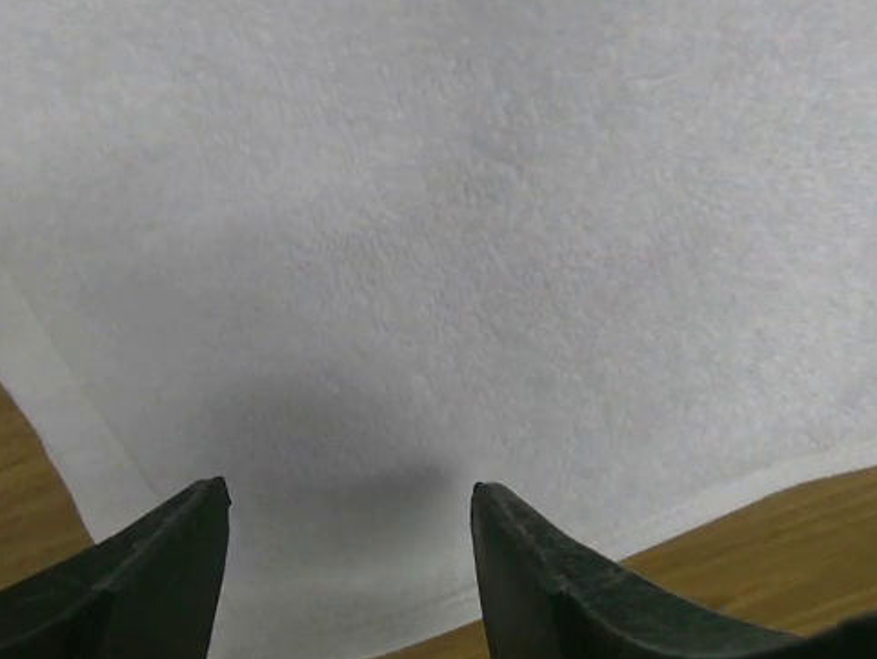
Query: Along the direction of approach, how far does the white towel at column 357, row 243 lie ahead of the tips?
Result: 4.1 cm
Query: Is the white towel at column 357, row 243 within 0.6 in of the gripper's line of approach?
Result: nope
